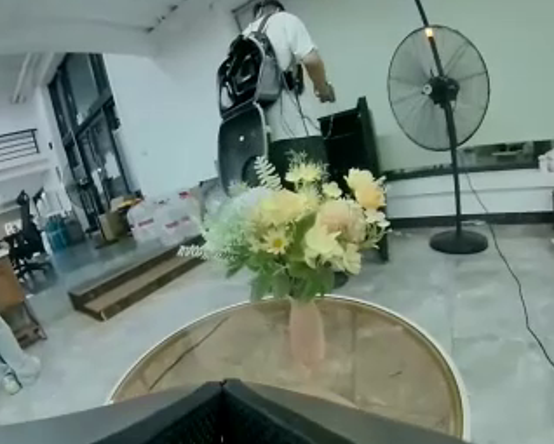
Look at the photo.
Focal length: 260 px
deeper object, the point at (119,56) vs the point at (100,281) = the point at (119,56)
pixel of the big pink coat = big pink coat not visible
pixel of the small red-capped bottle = no small red-capped bottle in this image
3D dist the point at (161,51) to the standing fan at (438,96) = 307 centimetres
